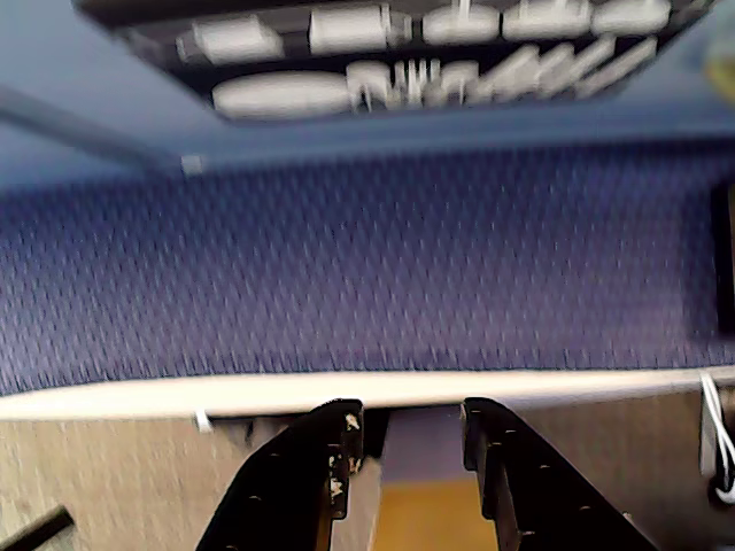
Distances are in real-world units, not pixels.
(1) how far is it the point at x=356, y=346 to the point at x=308, y=172
Solution: 8 centimetres
(2) Camera-to-point at x=357, y=286 range?
Solution: 34 centimetres
(3) If I'm looking through this camera, how far away is the point at x=510, y=309?
Solution: 33 centimetres
(4) depth from camera for the point at x=308, y=172
Solution: 34 centimetres
(5) How far would I have to move to get from the point at x=510, y=309 to the point at x=244, y=327 in a straight line?
Solution: 12 centimetres
(6) The point at x=293, y=160 and the point at x=357, y=286: distance?
Solution: 6 centimetres
